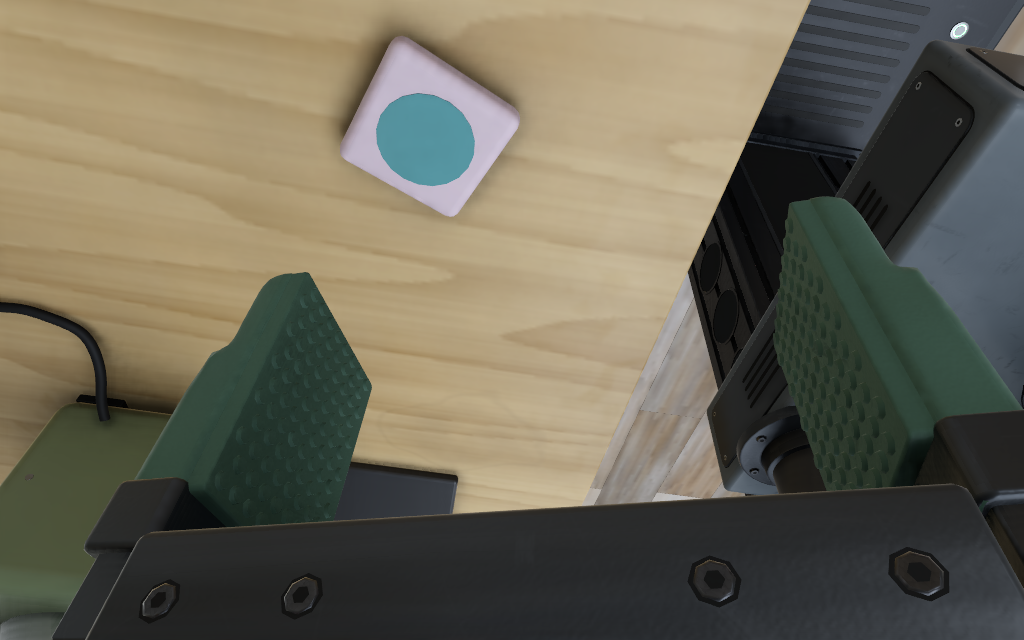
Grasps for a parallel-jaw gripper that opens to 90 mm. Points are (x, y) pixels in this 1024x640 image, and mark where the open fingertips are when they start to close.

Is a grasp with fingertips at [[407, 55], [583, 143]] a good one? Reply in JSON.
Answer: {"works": false, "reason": "finger_hits_object"}

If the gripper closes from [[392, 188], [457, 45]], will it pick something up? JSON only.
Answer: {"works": true}

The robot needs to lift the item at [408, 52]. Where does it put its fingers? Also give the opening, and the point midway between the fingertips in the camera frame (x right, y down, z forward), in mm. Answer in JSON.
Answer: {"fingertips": [[341, 74], [509, 176]], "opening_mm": 82, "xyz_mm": [-36, -84, 263]}

